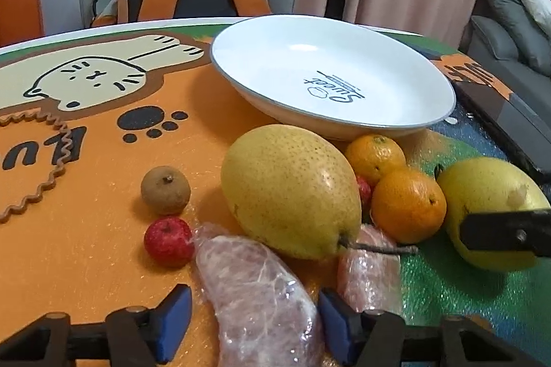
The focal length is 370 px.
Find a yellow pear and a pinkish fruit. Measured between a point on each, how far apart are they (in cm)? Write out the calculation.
Yellow pear: at (289, 186), depth ≈ 15.3 cm
Pinkish fruit: at (169, 243), depth ≈ 17.0 cm
Difference in the image plane ≈ 6.1 cm
Depth difference = 17.0 - 15.3 = 1.7 cm
Straight-line distance = √(difference in the image plane² + depth difference²) = √(6.1² + 1.7²) = 6.3 cm
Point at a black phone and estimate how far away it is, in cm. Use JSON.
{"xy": [534, 148], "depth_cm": 27.7}
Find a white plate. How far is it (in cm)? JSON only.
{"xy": [332, 78], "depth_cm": 32.0}
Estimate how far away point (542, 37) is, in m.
1.348
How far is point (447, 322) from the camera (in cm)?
8.9
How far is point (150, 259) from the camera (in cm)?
18.2
